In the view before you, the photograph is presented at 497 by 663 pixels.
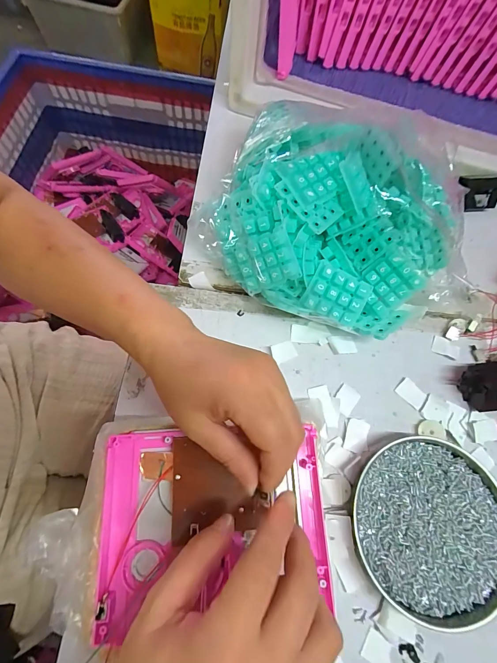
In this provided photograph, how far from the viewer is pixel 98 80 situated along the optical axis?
88.0 centimetres

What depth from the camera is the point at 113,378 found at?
0.372 meters

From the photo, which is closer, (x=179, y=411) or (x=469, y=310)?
(x=179, y=411)

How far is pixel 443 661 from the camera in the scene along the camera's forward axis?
25.3cm

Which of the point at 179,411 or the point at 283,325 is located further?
the point at 283,325

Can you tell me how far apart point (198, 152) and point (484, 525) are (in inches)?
45.22

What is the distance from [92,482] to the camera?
0.799 ft

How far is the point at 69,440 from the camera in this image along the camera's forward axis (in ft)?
1.173

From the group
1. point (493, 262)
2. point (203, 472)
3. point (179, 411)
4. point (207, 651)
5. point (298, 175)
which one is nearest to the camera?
point (207, 651)

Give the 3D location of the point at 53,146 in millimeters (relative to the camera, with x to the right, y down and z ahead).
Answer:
(-647, -613, 1063)

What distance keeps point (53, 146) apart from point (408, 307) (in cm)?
124.2

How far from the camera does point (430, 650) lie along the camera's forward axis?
255 millimetres

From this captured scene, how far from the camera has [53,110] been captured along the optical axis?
100.1 centimetres

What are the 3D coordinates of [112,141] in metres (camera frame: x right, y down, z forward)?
(-0.450, -0.630, 1.062)

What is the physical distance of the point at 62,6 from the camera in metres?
1.362

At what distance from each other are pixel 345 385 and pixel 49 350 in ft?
1.136

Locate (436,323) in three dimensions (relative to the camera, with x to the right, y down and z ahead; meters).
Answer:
(0.211, -0.009, 0.359)

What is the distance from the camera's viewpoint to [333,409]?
31.7cm

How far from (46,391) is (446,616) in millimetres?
425

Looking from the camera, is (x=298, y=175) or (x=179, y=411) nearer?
(x=179, y=411)

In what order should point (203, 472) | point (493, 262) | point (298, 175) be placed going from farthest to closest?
point (493, 262) → point (298, 175) → point (203, 472)

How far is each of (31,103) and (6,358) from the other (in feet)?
3.136

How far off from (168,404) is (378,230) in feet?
0.854
